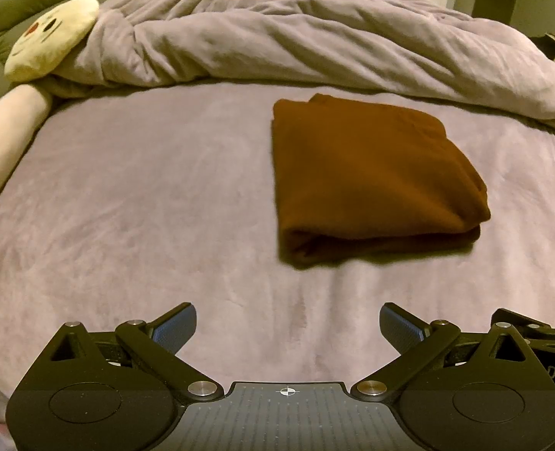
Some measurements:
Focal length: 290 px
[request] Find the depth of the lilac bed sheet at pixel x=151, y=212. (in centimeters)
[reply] The lilac bed sheet at pixel x=151, y=212 has a depth from the camera of 33.2 centimeters.
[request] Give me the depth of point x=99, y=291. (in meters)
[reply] From the lens, point x=99, y=291 is about 0.271 meters away.
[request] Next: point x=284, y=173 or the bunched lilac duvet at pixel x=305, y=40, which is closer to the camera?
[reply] Point x=284, y=173 and the bunched lilac duvet at pixel x=305, y=40 differ in depth, and the closer of them is point x=284, y=173.
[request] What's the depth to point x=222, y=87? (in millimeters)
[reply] The camera sees point x=222, y=87 at a depth of 498 millimeters.
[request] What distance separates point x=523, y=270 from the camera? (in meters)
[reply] Point x=523, y=270 has a depth from the camera of 0.258 meters.
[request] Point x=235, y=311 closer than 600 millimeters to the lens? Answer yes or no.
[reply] yes
